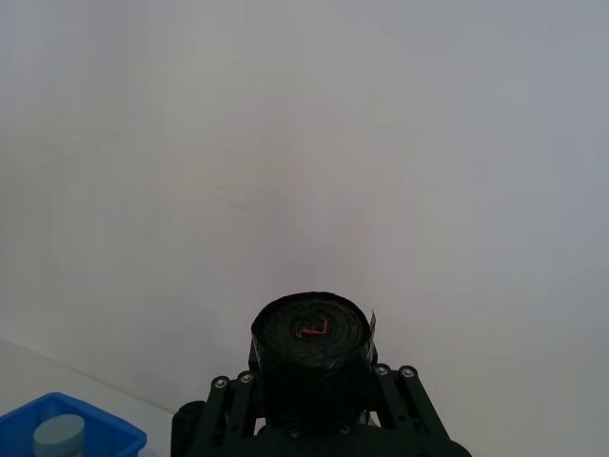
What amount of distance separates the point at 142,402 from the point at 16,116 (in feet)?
1.789

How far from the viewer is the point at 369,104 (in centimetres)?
42.8

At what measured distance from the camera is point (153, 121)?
0.549m

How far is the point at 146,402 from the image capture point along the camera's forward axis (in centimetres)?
62.0

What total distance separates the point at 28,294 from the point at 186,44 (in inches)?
22.12

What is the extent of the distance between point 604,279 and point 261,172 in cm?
39.1

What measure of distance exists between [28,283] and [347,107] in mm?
678

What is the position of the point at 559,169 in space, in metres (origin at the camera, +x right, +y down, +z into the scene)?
(0.251, -0.058, 0.363)

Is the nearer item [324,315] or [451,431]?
[324,315]

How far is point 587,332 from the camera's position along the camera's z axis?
0.368m

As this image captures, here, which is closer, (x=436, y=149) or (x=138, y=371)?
(x=436, y=149)

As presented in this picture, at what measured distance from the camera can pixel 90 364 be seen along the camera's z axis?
0.666 metres

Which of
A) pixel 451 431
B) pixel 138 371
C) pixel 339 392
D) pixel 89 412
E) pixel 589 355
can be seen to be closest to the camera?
pixel 339 392

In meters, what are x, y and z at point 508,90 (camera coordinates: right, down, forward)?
(0.206, -0.138, 0.372)

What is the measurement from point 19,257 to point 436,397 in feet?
2.481

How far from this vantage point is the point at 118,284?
0.615 m

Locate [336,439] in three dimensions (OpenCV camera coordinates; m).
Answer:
(0.010, 0.060, 0.107)

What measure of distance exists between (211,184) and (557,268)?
424 millimetres

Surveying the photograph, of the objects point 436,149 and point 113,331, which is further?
point 113,331

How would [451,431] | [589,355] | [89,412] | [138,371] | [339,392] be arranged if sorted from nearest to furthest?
1. [339,392]
2. [589,355]
3. [451,431]
4. [89,412]
5. [138,371]

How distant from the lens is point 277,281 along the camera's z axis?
0.501m

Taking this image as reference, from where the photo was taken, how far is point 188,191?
542mm

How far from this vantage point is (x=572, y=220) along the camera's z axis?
1.192 ft
